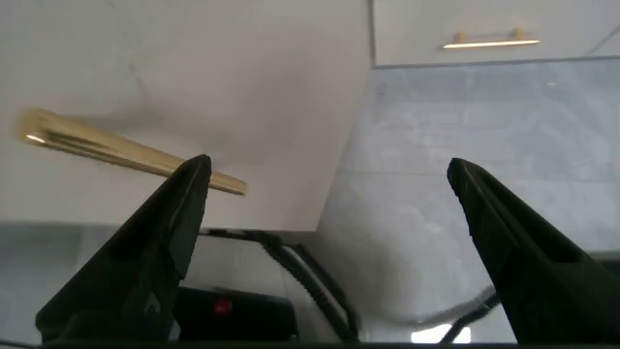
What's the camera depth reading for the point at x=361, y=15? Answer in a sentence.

I'd say 49.6 cm.

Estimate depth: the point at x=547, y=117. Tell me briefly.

Looks like 73.0 cm.

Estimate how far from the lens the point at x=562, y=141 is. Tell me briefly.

71.5 cm.

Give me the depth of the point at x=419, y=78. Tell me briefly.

Roughly 81.3 cm.

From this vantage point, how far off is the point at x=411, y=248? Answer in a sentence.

That's 74.9 cm.

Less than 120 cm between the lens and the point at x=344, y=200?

yes

